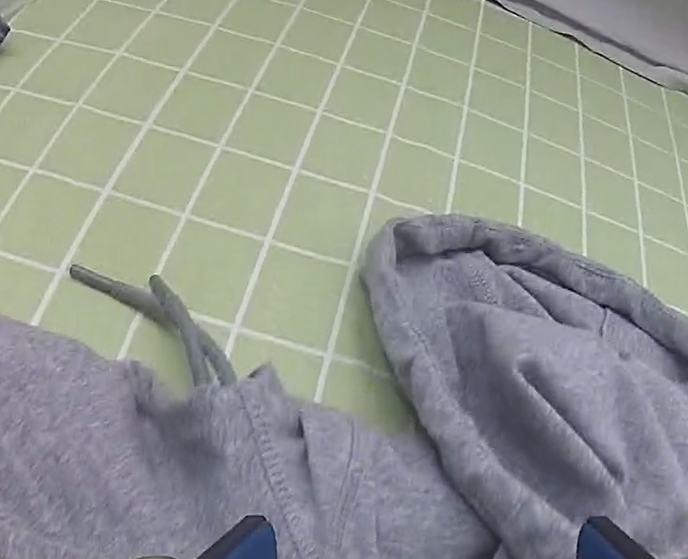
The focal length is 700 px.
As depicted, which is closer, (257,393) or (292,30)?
(257,393)

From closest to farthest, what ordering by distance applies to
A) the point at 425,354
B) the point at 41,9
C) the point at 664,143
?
the point at 425,354, the point at 41,9, the point at 664,143

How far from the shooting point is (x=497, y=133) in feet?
1.265

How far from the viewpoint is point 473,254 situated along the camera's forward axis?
30.3 centimetres

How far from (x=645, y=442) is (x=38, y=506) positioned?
209 mm

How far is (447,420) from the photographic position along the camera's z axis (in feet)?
0.784

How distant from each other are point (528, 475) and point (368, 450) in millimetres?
56

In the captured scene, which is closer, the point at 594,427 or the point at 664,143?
the point at 594,427

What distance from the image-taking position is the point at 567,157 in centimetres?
39.2

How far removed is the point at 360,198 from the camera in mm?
326

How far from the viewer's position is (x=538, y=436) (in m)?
0.231

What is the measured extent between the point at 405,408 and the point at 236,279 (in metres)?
0.085

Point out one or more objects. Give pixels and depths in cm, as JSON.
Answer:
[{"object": "green grid sheet", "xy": [335, 78], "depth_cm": 37.8}, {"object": "grey hoodie", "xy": [410, 481], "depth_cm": 23.3}]

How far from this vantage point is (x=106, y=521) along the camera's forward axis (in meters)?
0.200

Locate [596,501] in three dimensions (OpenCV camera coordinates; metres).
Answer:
(0.084, 0.074, 0.217)

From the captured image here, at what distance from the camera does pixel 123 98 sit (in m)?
0.330

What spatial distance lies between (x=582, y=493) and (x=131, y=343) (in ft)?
0.557

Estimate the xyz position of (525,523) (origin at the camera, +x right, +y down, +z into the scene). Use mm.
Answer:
(58, 78, 211)
